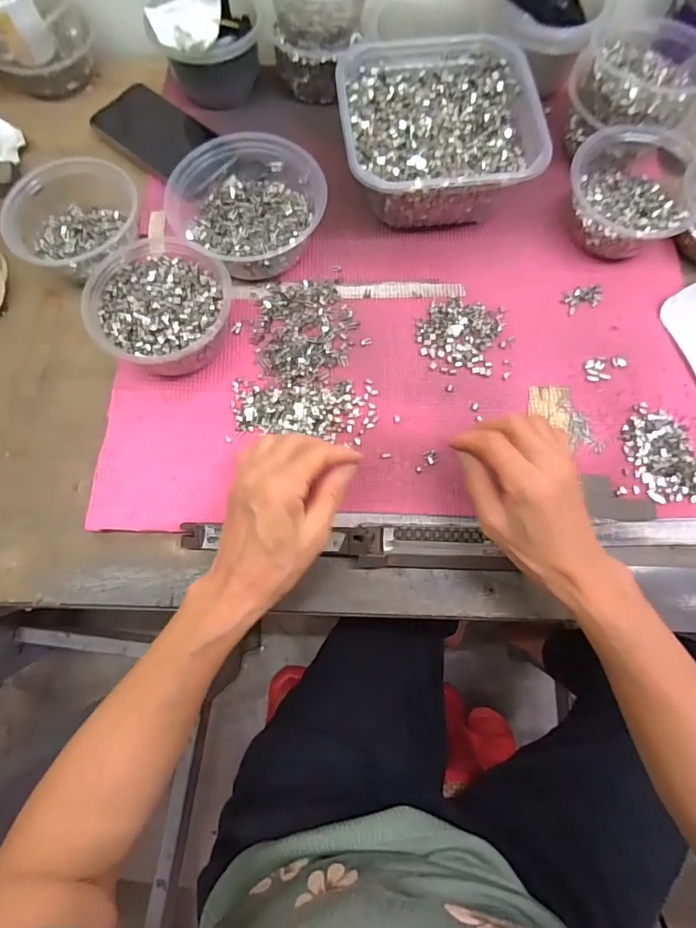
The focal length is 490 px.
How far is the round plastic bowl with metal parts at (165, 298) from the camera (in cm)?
41.4
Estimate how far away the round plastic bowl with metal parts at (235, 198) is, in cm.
44.7
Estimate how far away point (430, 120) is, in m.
0.43
